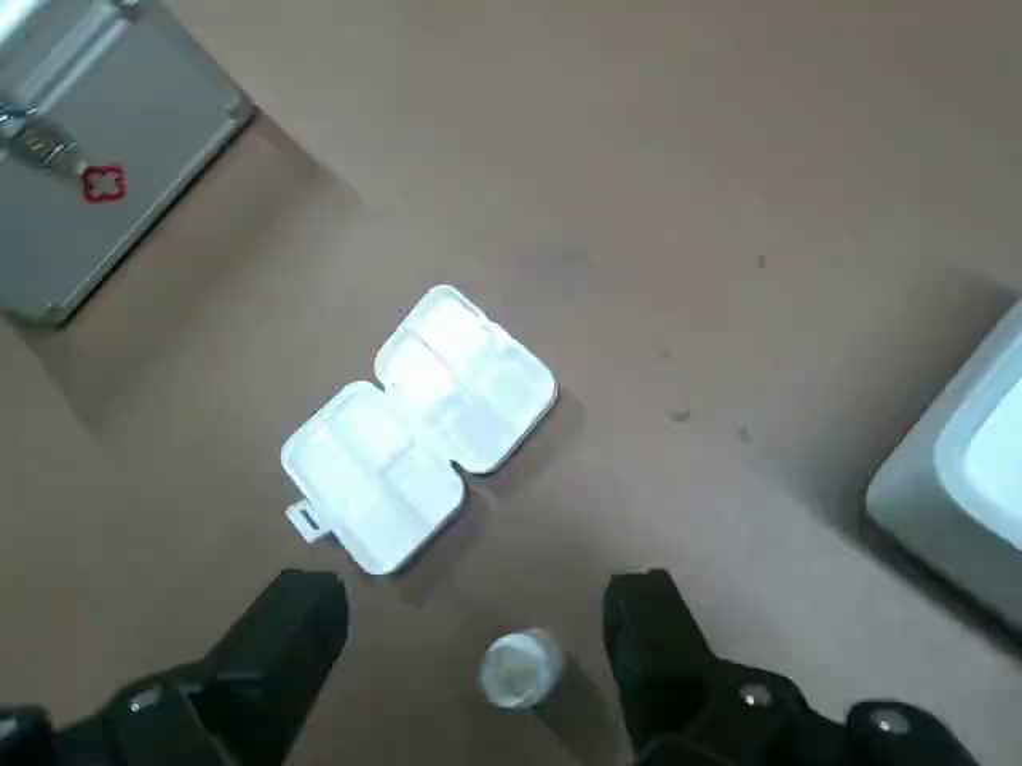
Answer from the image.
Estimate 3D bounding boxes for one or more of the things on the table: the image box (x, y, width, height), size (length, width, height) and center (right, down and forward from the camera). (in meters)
- white plastic container: [479, 629, 86, 81], [0.038, 0.032, 0.047], [0.009, 0.141, 0.306] m
- white plastic container: [281, 286, 276, 288], [0.162, 0.109, 0.027], [-0.059, 0.030, 0.373] m

